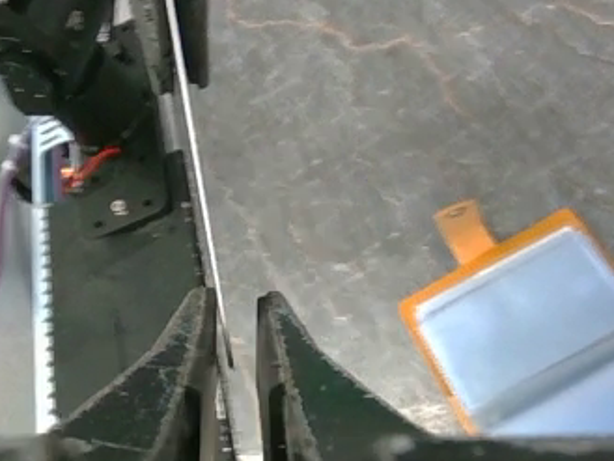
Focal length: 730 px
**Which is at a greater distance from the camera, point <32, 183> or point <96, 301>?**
point <32, 183>

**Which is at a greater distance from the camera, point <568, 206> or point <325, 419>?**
point <568, 206>

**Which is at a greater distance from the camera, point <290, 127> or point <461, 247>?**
point <290, 127>

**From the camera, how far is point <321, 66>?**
50.7 centimetres

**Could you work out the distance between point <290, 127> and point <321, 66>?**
5.1 centimetres

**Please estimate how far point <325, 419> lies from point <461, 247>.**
33.5 centimetres

